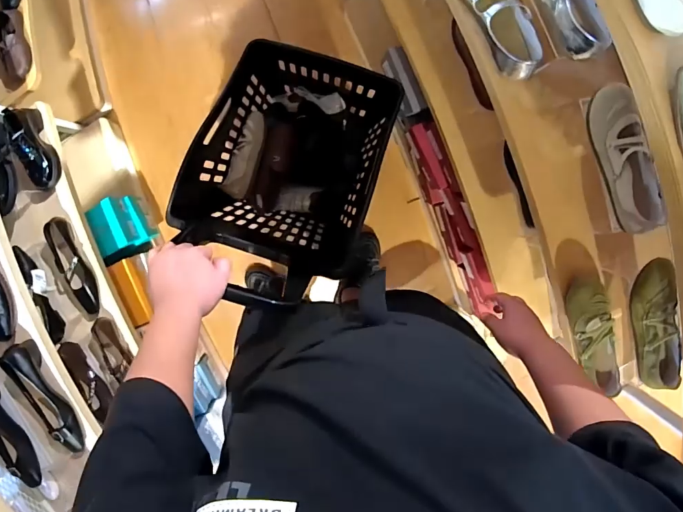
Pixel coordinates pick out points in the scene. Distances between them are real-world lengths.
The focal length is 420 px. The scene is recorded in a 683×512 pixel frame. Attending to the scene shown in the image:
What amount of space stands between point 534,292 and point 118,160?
1.295 metres

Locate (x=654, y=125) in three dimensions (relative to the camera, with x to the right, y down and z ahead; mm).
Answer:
(305, -139, 320)

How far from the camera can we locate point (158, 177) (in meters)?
1.304

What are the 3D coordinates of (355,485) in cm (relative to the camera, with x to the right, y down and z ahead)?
(0.7, 13.5, 22.4)

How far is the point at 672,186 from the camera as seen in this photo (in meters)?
0.324

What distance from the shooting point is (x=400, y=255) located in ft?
4.499

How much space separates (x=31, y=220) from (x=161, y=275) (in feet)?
2.136

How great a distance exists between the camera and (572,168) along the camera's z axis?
2.048 ft

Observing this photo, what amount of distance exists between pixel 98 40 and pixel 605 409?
174.0 cm

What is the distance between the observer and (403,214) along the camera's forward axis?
1.366 meters

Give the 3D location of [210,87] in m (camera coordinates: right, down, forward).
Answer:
(-0.446, -0.574, 1.308)

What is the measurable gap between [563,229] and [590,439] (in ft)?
1.365

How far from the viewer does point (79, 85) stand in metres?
1.168

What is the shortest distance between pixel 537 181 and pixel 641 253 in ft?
0.898

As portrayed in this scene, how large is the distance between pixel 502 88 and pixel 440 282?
1.134 m

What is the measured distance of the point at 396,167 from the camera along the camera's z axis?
139.1cm

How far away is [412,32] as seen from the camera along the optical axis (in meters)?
0.856

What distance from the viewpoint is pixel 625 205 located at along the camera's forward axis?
1.676 ft
